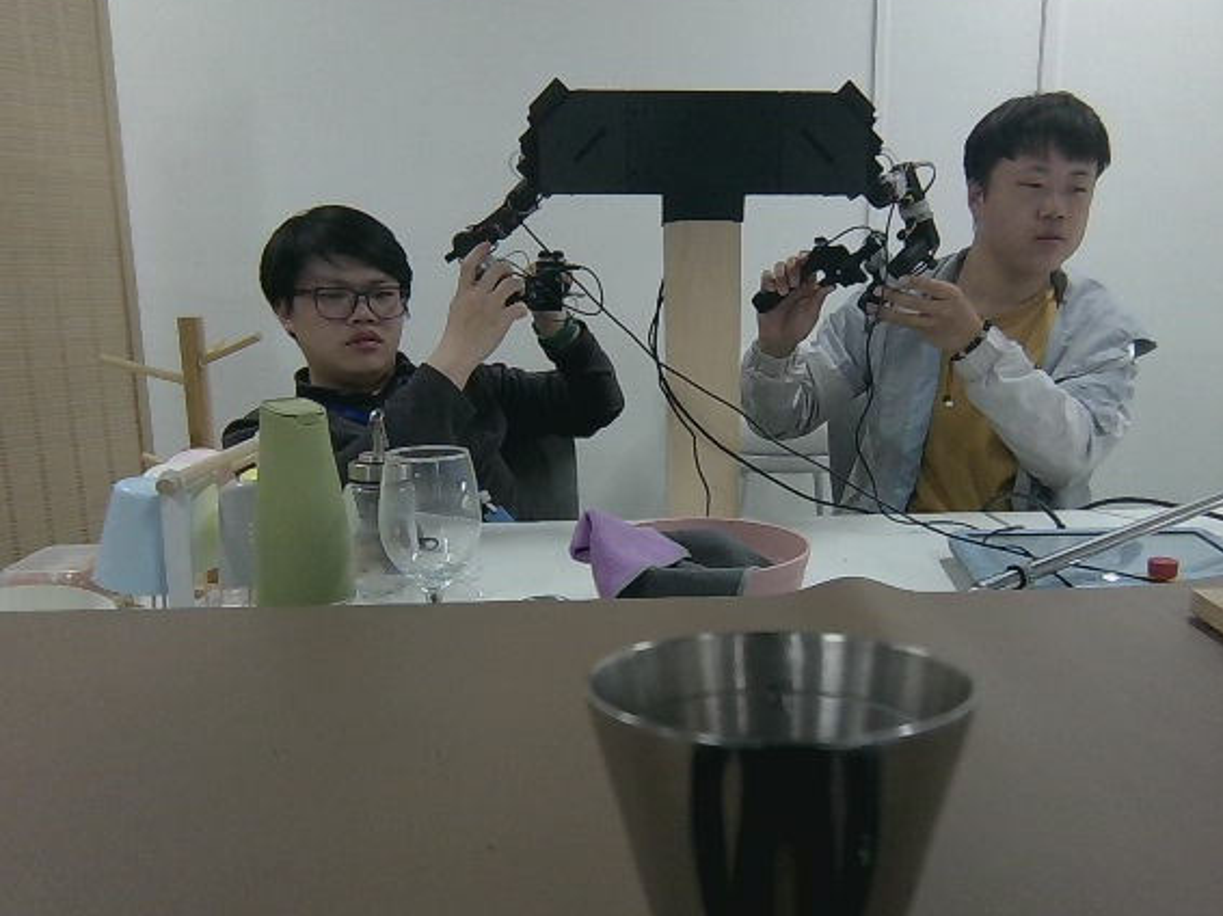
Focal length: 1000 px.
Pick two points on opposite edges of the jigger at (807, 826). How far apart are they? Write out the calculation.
Actual size ~ 4.8 cm
Opposite edges: (625, 826), (932, 826)
Apparent size = 932 - 625 = 307 px
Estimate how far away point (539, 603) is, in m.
0.691
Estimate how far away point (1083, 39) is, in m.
2.487
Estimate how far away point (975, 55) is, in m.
2.476
